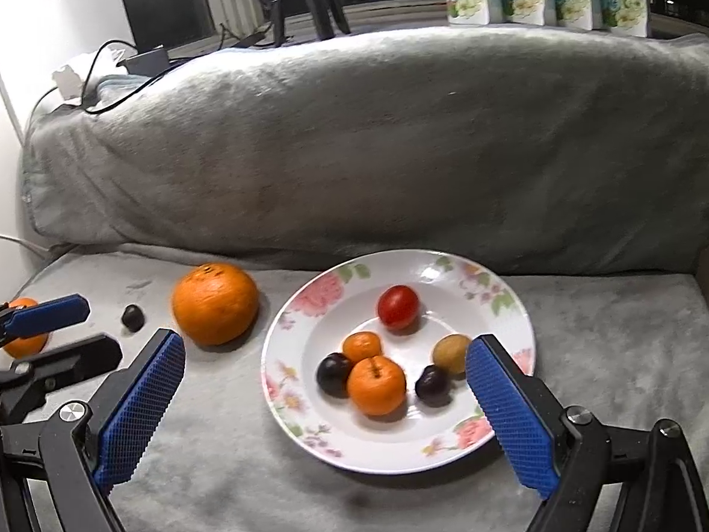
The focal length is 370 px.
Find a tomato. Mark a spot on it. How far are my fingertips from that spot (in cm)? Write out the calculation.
Where the fingertips would meet: at (325, 335), depth: about 12.9 cm
Tomato: at (399, 306), depth: about 25.4 cm
Forward = object depth - fingertip depth = 25.4 - 12.9 = 12.5 cm
Right of the fingertips: about 5.3 cm
Down from the fingertips: about 1.5 cm
Straight-line distance = sqrt(forward^2 + right^2 + down^2) = sqrt(12.5^2 + 5.3^2 + 1.5^2) = 13.7 cm
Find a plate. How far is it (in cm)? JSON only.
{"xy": [519, 329], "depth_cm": 21.0}
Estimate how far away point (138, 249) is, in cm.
43.6
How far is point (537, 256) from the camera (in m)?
0.267
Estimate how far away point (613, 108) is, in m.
0.183
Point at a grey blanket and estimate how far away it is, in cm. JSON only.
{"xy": [381, 516], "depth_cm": 15.9}
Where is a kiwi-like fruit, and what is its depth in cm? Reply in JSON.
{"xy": [451, 353], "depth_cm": 21.4}
